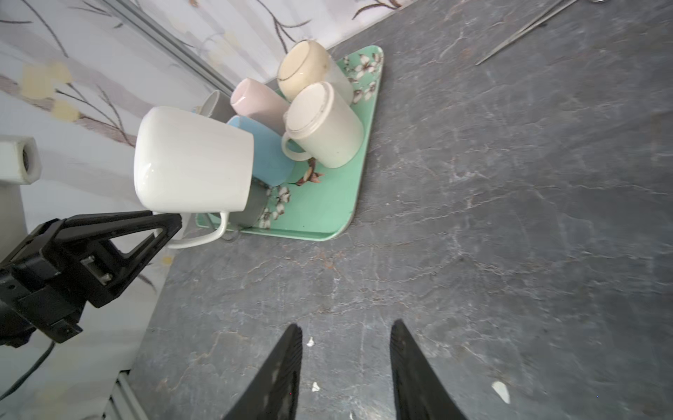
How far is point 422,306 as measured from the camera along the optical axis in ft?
0.74

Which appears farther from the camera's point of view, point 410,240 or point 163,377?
point 163,377

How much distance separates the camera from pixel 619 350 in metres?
0.15

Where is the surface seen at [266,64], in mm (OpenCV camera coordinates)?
(-207, -343, 637)

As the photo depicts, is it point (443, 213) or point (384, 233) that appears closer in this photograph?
point (443, 213)

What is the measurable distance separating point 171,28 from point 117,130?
10.70 inches

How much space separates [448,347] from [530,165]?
0.549ft

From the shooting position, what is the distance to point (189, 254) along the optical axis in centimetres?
54.8

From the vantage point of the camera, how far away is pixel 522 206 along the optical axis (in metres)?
0.21

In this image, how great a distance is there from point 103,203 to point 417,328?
2.248 feet

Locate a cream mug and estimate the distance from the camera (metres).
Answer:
[324, 125], 0.291 metres

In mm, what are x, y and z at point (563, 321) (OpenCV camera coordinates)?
(156, 81, 169)

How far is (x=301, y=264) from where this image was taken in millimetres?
333

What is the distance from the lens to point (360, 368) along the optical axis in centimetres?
23.9

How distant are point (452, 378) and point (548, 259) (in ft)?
0.39

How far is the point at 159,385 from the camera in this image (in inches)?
17.08

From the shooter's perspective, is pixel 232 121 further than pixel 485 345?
Yes

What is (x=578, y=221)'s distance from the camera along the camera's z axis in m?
0.18
